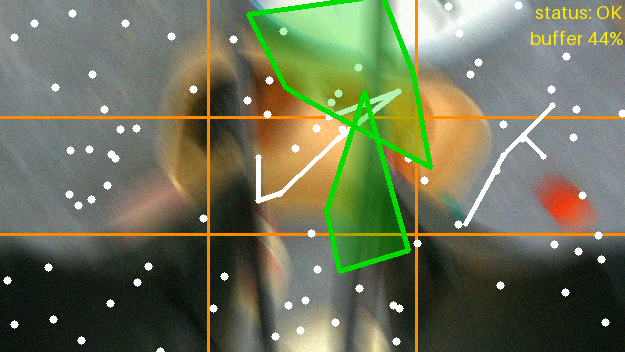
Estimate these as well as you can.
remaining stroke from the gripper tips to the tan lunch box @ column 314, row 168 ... 8.1 centimeters.
